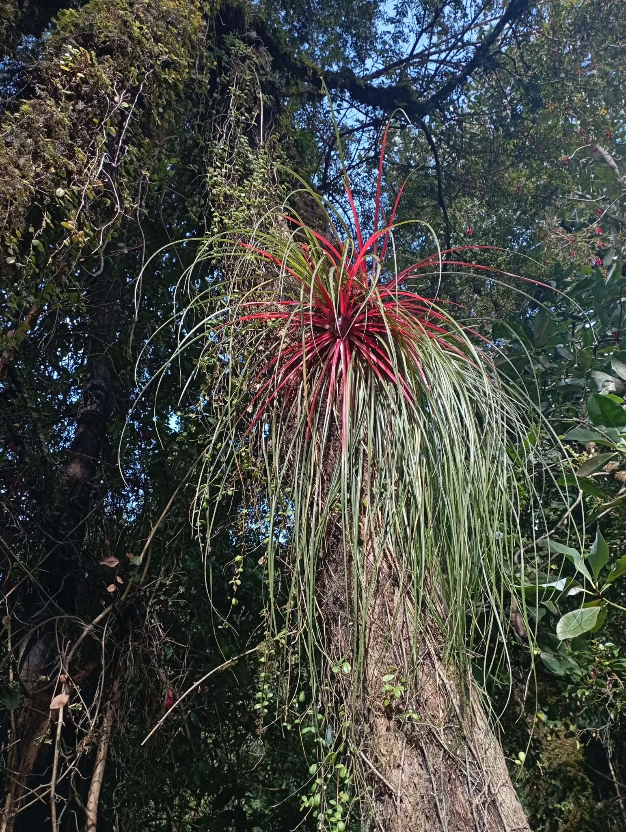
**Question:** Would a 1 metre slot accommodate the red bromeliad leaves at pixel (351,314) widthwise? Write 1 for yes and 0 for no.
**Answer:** 1

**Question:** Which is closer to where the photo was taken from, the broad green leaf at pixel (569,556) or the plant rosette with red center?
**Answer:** The plant rosette with red center.

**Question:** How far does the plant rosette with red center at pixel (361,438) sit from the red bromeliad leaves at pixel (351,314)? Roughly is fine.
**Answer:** Around 0.3 metres.

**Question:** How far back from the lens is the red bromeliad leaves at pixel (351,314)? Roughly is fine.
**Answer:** Maybe 1.5 metres.

